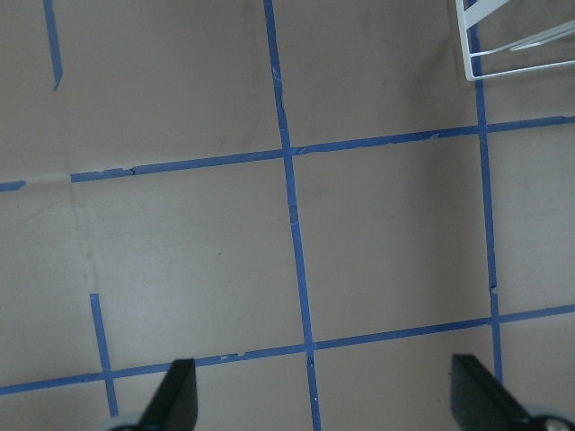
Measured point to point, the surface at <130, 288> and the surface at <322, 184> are 259 millimeters apart.
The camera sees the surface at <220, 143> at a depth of 487 millimeters.
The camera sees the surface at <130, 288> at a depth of 497 millimeters.
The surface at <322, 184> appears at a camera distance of 498 millimeters.
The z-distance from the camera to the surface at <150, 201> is 488 millimeters.
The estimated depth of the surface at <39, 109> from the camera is 470 millimeters.
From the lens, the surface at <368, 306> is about 517 millimeters away.
